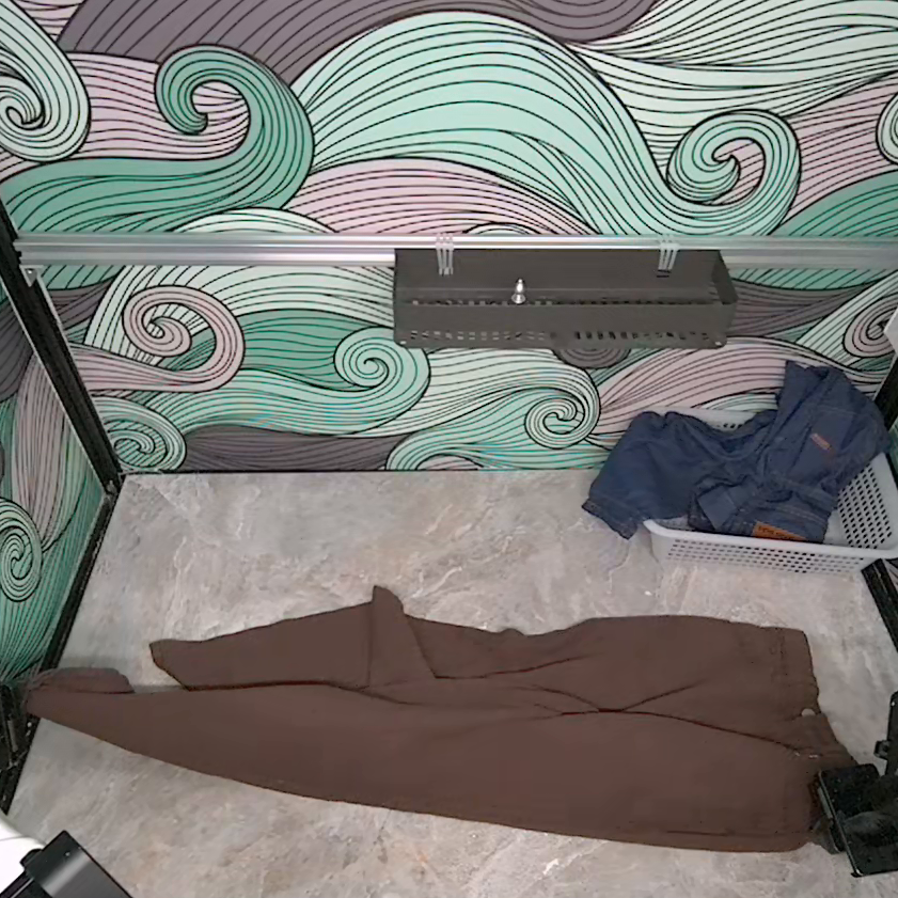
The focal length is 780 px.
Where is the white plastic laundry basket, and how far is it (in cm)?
(870, 522), 110.5 cm
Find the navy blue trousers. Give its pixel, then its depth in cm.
(775, 473), 116.1 cm
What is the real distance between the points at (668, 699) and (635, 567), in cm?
23.1
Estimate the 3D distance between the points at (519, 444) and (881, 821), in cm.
73.6
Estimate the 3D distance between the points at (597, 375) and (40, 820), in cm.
93.8
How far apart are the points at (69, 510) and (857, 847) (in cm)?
110.2
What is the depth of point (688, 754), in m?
0.92
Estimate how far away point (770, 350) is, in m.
1.13
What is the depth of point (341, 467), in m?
1.29
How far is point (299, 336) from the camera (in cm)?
110.5
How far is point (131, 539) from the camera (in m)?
1.16
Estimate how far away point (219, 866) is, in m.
0.85
